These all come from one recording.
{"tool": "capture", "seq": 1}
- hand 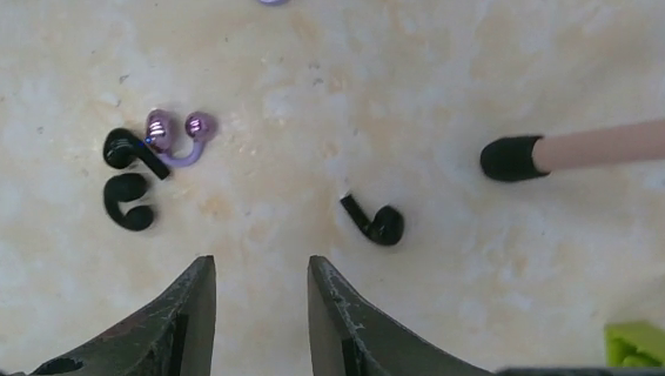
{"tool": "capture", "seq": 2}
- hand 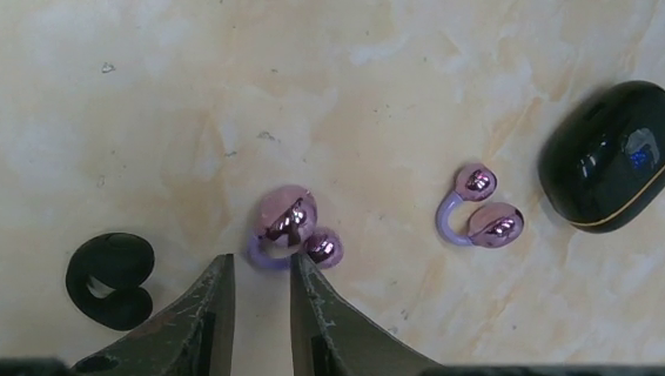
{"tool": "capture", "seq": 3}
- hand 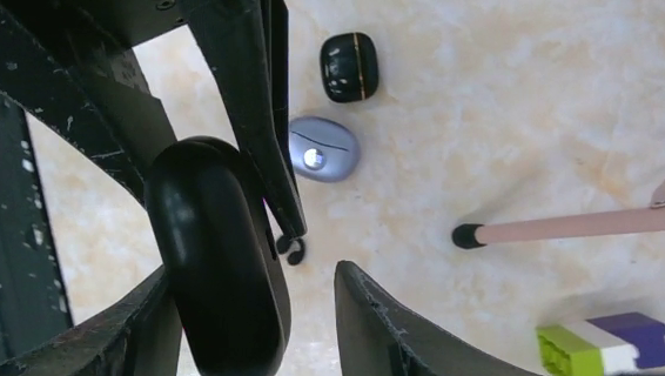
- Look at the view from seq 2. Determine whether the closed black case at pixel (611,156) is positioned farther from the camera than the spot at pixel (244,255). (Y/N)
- Y
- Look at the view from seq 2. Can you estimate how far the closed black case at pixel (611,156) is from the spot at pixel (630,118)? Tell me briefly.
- About 0.015 m, straight-line.
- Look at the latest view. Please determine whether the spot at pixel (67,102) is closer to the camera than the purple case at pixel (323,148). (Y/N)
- Y
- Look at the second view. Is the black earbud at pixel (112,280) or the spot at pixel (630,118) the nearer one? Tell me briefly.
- the black earbud at pixel (112,280)
